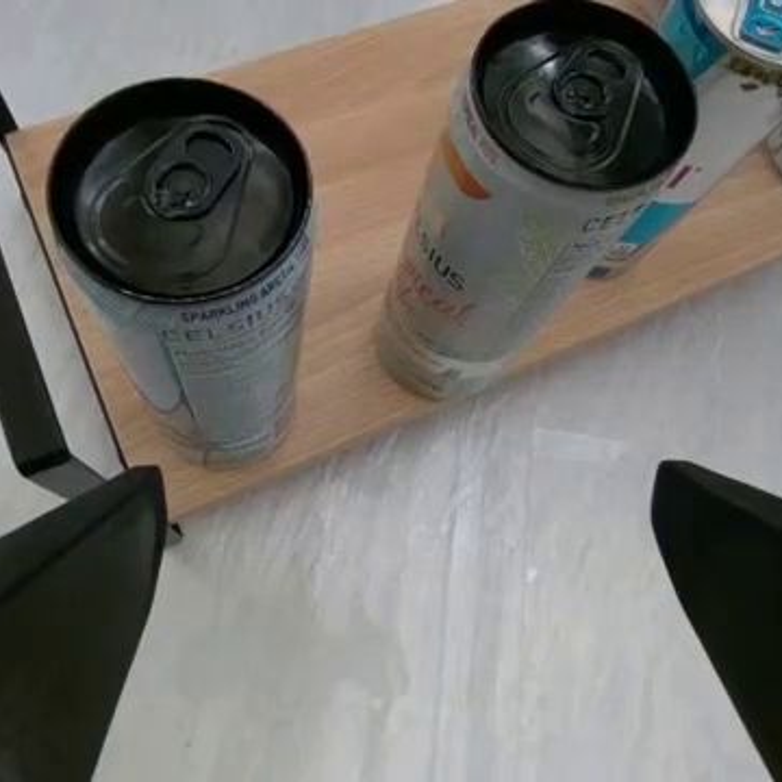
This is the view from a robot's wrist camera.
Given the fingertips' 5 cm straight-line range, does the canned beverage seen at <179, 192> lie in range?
no
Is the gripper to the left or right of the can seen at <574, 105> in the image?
left
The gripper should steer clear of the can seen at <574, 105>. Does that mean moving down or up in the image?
down
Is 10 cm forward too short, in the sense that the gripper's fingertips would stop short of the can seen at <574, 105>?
no
